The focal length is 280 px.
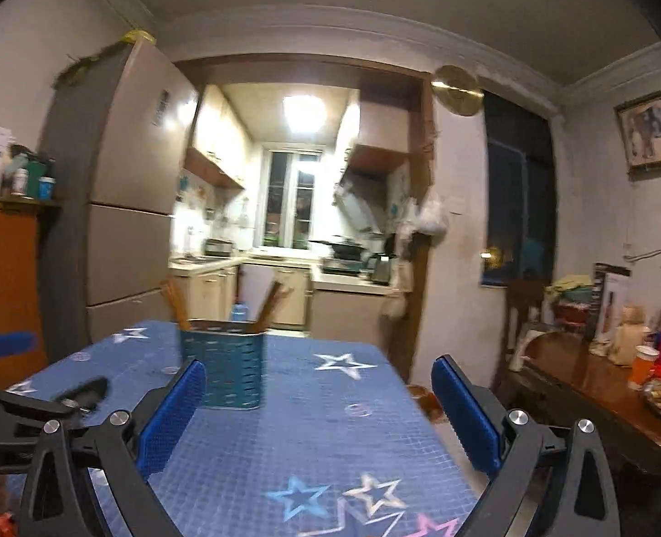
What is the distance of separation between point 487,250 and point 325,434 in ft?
4.934

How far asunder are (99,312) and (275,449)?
84.2 cm

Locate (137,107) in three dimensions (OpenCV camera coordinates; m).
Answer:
(-0.728, -0.628, 0.755)

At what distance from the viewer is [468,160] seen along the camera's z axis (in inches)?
55.24

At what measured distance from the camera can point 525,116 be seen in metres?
1.521

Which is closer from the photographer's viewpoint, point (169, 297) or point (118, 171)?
point (169, 297)

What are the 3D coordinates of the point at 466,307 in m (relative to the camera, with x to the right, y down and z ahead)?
(0.776, 0.214, 1.463)

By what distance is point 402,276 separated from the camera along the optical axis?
1514 millimetres

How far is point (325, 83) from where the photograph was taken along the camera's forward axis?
1550 millimetres

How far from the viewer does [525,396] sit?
1112 millimetres

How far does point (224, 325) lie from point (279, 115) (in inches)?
108.54

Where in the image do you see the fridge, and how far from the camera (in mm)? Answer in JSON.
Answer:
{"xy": [132, 184], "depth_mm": 850}

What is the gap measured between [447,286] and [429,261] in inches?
7.12

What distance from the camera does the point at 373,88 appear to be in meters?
1.564

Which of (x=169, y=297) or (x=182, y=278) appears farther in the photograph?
(x=182, y=278)

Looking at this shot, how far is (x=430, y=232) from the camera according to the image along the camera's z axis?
4.484 ft

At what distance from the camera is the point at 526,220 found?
157.3 centimetres

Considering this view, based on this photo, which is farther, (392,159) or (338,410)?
(392,159)
